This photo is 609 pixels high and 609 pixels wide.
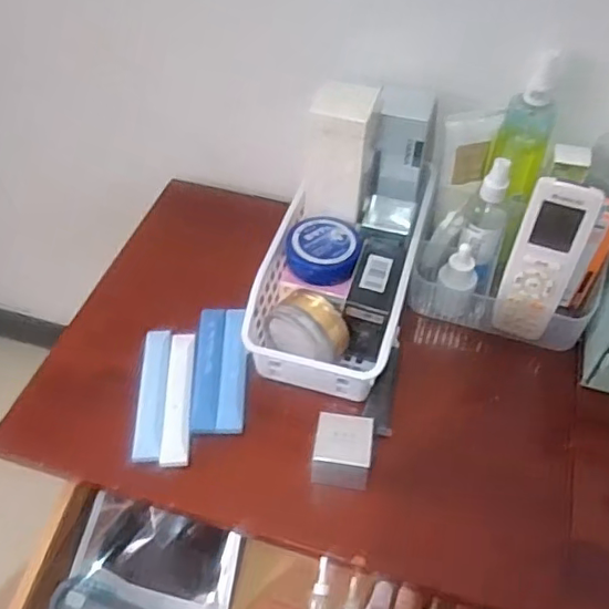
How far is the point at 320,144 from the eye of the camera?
1.710 feet

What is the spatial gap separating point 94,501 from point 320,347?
25.6cm

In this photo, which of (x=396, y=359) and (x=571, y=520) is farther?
(x=396, y=359)

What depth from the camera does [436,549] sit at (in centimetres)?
47.4

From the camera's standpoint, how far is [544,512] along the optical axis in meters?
0.481

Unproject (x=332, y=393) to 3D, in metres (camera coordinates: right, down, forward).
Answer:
(0.024, 0.076, 0.540)

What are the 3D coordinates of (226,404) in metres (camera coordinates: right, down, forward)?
(-0.066, 0.084, 0.532)

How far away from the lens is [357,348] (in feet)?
1.895

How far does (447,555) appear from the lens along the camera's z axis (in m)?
0.470

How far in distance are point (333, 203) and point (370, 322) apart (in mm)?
114

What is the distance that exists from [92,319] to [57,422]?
4.12 inches

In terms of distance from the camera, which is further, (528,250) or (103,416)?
(103,416)

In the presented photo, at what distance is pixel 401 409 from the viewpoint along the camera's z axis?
0.542 metres

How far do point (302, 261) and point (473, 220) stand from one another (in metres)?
0.162

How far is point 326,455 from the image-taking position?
0.471m

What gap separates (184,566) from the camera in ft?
1.832

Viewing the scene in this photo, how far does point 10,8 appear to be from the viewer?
1.170 meters

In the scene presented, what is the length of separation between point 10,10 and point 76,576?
3.451ft

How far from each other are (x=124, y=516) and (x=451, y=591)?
0.304 meters

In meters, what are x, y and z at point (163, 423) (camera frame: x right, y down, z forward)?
(-0.116, 0.098, 0.519)

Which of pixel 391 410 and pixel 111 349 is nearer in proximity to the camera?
pixel 391 410

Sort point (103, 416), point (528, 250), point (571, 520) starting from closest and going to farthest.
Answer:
point (571, 520), point (528, 250), point (103, 416)

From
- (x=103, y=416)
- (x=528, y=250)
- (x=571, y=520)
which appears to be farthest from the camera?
(x=103, y=416)
